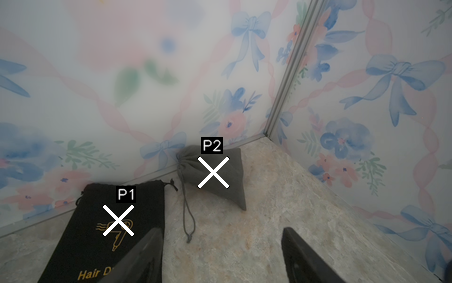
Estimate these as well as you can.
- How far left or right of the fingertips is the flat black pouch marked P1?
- Something like 9.7 inches left.
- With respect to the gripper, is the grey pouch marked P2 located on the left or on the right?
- Left, as far as I can tell.
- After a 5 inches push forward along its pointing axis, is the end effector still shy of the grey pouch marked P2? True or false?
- True.
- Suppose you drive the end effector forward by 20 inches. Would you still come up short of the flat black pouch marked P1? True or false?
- False.
